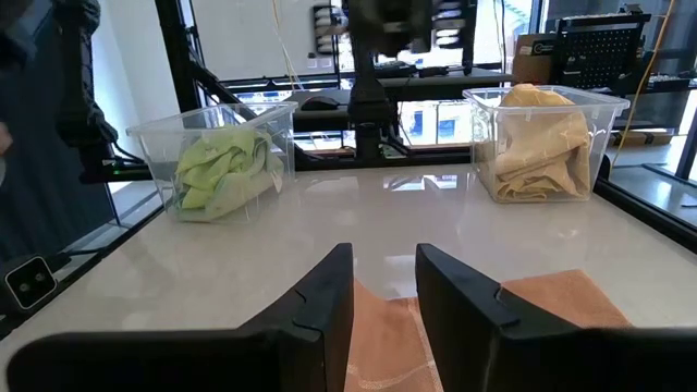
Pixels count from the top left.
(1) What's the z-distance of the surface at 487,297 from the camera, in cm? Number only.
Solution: 7.0
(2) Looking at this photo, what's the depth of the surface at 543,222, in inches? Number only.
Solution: 19.1
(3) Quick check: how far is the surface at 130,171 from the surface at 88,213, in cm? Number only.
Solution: 208.5
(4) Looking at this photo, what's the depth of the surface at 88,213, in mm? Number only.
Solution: 2344
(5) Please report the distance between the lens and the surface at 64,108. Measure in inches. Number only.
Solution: 25.8
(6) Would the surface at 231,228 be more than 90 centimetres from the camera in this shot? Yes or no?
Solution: No
